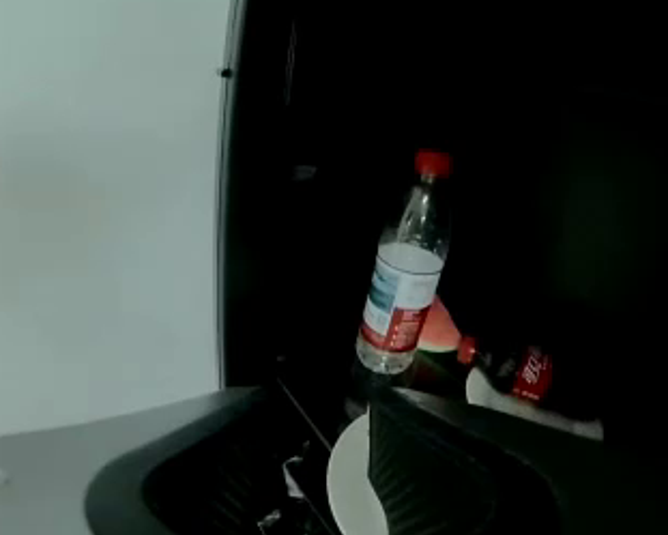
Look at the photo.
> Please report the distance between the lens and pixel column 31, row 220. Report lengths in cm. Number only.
25.0
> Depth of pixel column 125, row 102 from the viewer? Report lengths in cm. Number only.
24.6
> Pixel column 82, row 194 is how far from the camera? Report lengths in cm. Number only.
26.4
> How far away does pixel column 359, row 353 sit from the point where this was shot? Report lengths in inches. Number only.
12.6
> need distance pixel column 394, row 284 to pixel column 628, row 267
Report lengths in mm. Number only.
191
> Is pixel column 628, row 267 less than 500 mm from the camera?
yes
